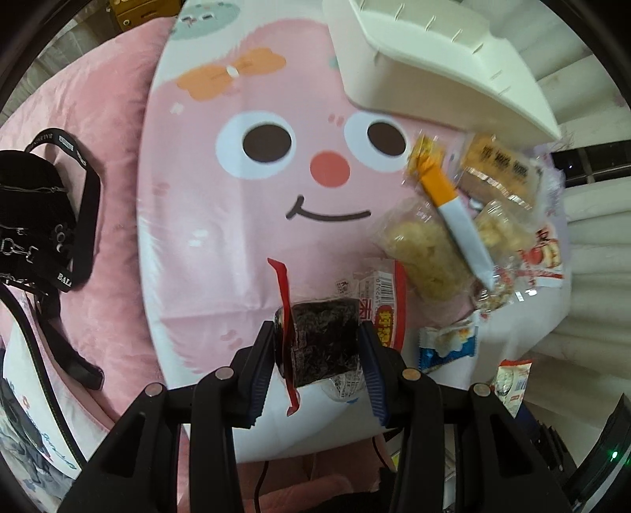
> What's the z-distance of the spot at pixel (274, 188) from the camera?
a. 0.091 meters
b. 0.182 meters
b
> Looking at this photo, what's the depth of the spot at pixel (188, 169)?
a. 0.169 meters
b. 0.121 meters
a
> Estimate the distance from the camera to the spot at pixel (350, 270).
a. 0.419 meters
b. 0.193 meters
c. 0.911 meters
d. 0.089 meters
b
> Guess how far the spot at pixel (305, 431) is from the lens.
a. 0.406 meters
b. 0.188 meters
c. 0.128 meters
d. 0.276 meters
b
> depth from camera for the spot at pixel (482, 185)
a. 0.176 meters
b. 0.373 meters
a
